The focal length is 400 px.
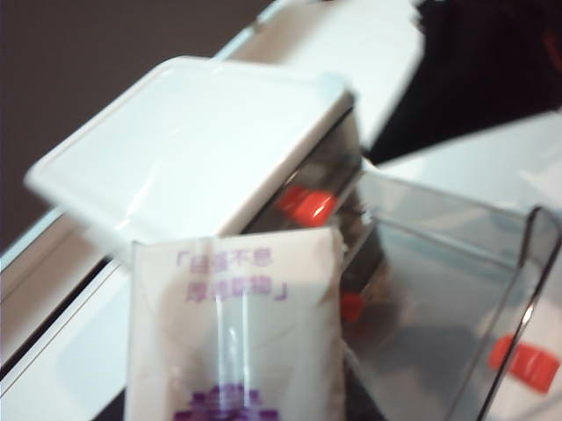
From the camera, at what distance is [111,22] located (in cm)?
46.5

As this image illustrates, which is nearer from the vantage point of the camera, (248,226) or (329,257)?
(329,257)

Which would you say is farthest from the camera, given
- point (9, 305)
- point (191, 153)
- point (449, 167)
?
point (9, 305)

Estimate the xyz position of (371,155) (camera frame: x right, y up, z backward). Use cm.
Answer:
(4.1, 2.8, -19.9)

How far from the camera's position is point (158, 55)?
0.529 meters

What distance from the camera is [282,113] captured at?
0.207 metres

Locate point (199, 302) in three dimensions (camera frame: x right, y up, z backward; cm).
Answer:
(-2.1, -2.1, -9.4)

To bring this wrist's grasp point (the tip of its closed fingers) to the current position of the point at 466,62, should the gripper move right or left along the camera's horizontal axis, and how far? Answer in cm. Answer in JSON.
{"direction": "right", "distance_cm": 8.5}

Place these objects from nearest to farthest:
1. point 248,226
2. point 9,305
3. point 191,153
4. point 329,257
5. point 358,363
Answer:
point 329,257 < point 248,226 < point 191,153 < point 358,363 < point 9,305

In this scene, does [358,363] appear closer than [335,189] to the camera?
No

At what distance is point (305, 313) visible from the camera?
0.089m

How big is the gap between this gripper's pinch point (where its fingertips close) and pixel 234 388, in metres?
0.011

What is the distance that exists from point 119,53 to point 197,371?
0.493m

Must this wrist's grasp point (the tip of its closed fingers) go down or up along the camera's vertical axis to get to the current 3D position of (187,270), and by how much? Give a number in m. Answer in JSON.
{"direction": "up", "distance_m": 0.023}

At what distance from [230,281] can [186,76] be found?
217mm

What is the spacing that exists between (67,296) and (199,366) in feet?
1.242

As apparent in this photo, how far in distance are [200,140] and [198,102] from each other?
0.139 ft

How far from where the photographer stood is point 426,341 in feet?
0.870

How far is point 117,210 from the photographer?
19.5 centimetres

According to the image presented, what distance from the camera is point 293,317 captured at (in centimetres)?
8.8

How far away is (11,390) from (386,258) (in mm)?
342

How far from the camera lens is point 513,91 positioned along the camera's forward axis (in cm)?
17.5

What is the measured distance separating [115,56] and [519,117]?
0.457 m

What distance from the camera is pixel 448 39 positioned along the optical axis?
0.605 ft

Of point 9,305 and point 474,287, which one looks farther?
point 9,305

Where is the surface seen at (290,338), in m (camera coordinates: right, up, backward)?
(0.000, -0.028, -0.087)

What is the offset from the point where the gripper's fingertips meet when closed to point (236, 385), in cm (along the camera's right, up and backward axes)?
(-0.2, 0.1, 1.0)
